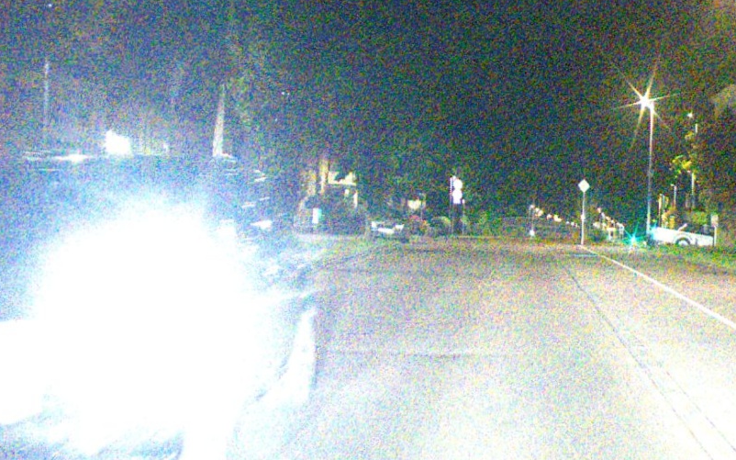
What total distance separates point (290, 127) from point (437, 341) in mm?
17357

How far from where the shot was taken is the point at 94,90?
61.3 m

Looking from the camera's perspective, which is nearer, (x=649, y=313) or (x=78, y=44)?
(x=78, y=44)

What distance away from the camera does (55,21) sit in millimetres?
14829

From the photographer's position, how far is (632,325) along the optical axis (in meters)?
18.6

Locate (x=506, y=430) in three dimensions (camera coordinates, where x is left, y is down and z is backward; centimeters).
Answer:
(-95, 131, -1016)

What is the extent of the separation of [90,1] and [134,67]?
58.7 meters

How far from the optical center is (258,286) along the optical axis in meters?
9.04

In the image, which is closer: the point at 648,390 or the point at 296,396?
the point at 296,396

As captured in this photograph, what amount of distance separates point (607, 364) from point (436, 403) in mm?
3079

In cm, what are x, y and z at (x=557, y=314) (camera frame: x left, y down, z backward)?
(-266, 114, -2076)

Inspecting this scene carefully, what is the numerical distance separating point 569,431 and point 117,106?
202ft

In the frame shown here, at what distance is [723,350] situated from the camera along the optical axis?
50.2ft

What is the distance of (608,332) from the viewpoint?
18.0 m

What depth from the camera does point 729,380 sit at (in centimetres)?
1270

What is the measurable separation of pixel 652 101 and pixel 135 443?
5721 cm

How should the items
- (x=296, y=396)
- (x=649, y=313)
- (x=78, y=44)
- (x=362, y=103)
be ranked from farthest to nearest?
(x=362, y=103) → (x=649, y=313) → (x=78, y=44) → (x=296, y=396)

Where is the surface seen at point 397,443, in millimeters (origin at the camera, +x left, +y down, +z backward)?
(-200, 1314, -9692)

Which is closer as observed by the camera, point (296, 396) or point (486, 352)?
point (296, 396)

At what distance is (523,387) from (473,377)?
778 millimetres

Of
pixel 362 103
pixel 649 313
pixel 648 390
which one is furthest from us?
pixel 362 103

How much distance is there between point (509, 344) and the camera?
1626 centimetres

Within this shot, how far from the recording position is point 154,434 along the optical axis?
7749 millimetres
